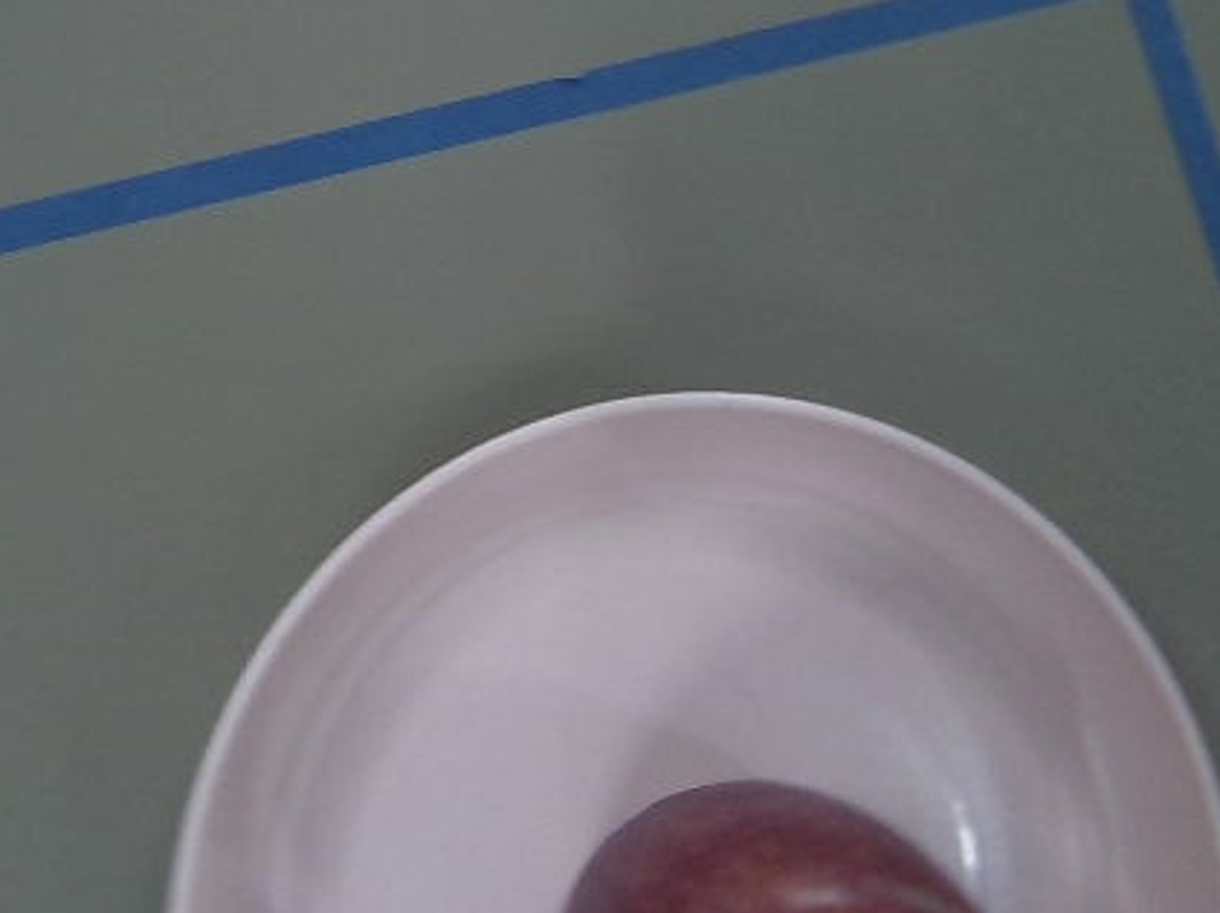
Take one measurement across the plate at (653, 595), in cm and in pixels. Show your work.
Physical size ≈ 18.8 cm
Edge pixels: (230, 701), (1183, 701)
Size in pixels = 1183 - 230 = 953 px
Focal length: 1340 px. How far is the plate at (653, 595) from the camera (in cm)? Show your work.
Distance = focal length · physical size / size in pixels = 1340 · 18.8 / 953 = 26.4 cm
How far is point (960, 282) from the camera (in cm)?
30.2
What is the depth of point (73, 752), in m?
0.282
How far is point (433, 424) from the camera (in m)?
0.294
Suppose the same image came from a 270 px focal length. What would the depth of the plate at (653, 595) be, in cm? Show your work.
Distance = focal length · physical size / size in pixels = 270 · 18.8 / 953 = 5.3 cm
